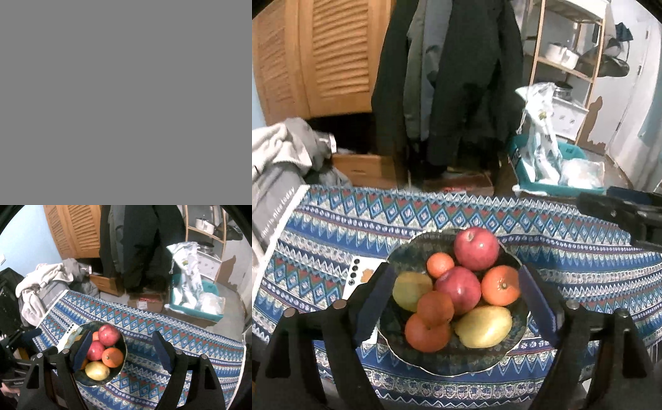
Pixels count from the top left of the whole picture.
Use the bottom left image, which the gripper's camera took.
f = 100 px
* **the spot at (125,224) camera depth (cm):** 33.7
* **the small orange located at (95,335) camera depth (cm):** 33.1
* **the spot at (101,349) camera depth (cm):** 27.9
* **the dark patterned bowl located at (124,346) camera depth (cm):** 27.9
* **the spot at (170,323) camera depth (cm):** 32.7
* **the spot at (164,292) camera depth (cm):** 72.3
